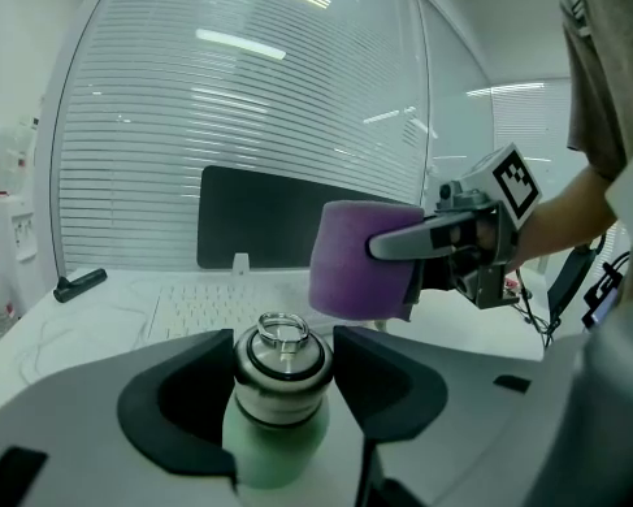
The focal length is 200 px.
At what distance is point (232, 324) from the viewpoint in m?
0.271

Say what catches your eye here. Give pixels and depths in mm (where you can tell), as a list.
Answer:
- cloth [361,259]: 198 mm
- mint-green drink bottle [278,428]

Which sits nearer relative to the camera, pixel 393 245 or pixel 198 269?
pixel 393 245

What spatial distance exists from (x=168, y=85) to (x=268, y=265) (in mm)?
518

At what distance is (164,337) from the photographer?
204 millimetres

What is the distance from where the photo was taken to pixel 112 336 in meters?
0.176

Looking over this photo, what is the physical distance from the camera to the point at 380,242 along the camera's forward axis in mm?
184

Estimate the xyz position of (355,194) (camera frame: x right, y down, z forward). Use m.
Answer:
(0.121, -0.177, 0.579)

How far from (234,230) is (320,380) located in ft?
1.338

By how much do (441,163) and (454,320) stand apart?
2.578ft

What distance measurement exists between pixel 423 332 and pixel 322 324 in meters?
0.208

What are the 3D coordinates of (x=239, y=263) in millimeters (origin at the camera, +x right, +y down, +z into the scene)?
(-186, 26, 455)

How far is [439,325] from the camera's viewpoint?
15.56 inches

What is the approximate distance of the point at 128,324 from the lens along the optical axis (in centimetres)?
20.8

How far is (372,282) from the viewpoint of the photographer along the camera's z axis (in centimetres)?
20.2

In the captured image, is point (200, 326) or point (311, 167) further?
point (311, 167)

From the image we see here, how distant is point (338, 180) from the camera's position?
1.934 feet

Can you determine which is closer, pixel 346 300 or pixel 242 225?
pixel 346 300
